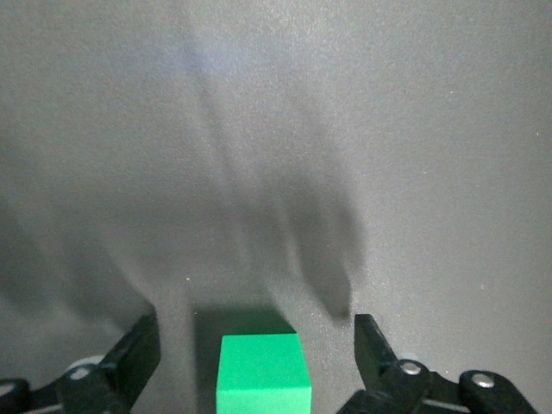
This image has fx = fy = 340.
the green cube near column 263, row 374 distance to camera (mm)	122
the green cube near column 263, row 374 left/right from fingers (mm)	right by 5
